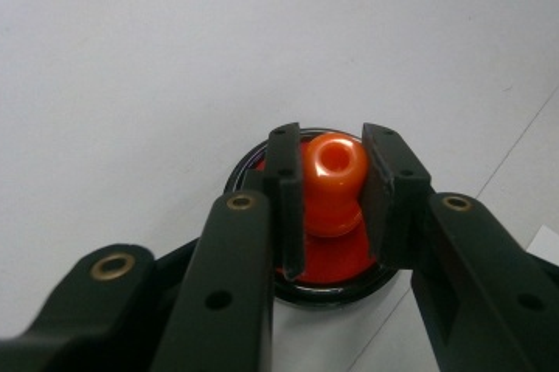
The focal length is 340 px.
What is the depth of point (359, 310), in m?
0.111
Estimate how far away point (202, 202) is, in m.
0.129
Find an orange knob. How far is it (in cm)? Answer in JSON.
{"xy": [333, 157], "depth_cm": 9.5}
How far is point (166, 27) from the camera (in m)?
0.179
